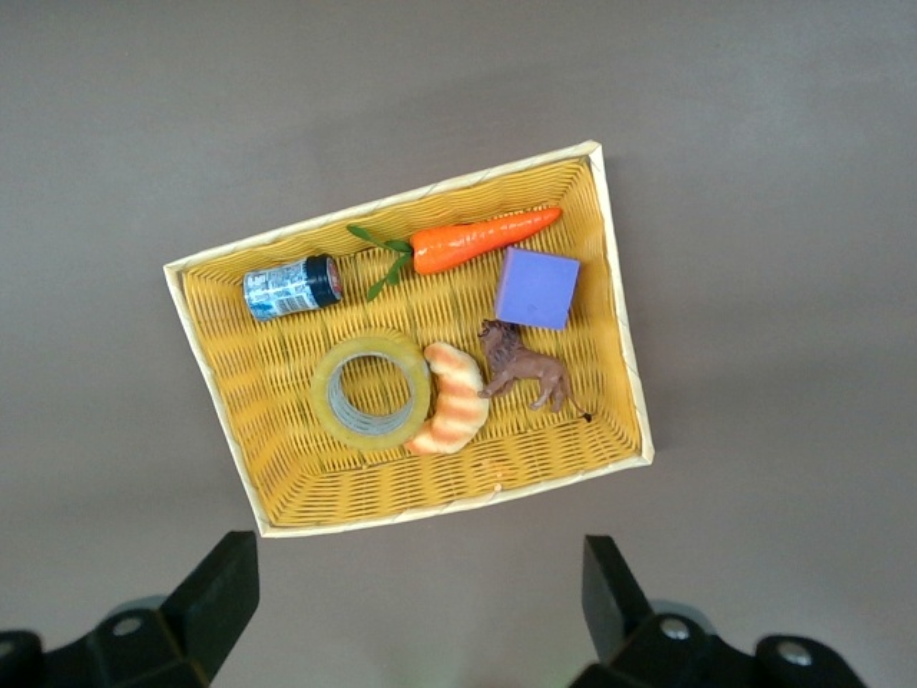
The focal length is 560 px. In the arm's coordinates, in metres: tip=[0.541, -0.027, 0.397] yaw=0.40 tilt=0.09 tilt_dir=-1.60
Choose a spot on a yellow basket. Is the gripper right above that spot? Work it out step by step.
Yellow basket: pixel (430, 192)
Spot straight below the gripper: (461, 328)
Offset right in the picture: about -0.023 m
Offset up in the picture: about 0.126 m
Picture right, in the arm's axes = (cos(yaw), sin(yaw)) = (cos(0.40), sin(0.40)) = (0.921, 0.389)
Picture up, in the arm's axes = (-sin(yaw), cos(yaw)) = (-0.389, 0.921)
Move = offset right * picture right + offset up * picture up = -0.023 * (0.921, 0.389) + 0.126 * (-0.389, 0.921) = (-0.070, 0.107) m
New position = tip + move = (0.541, -0.027) + (-0.070, 0.107) = (0.471, 0.080) m
Distance to move = sqrt((-0.070)^2 + 0.107^2) = 0.128 m
Lined up (within 0.02 m)? 0.128 >= 0.02, so no
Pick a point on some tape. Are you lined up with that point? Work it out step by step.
Tape: pixel (370, 390)
Spot straight below the gripper: (461, 328)
Offset right in the picture: about -0.094 m
Offset up in the picture: about -0.064 m
Picture right, in the arm's axes = (cos(yaw), sin(yaw)) = (cos(0.40), sin(0.40)) = (0.921, 0.389)
Picture up, in the arm's axes = (-sin(yaw), cos(yaw)) = (-0.389, 0.921)
Move = offset right * picture right + offset up * picture up = -0.094 * (0.921, 0.389) + (-0.064) * (-0.389, 0.921) = (-0.062, -0.096) m
New position = tip + move = (0.541, -0.027) + (-0.062, -0.096) = (0.479, -0.123) m
Distance to move = sqrt((-0.062)^2 + (-0.096)^2) = 0.114 m
Lined up (within 0.02 m)? 0.114 >= 0.02, so no
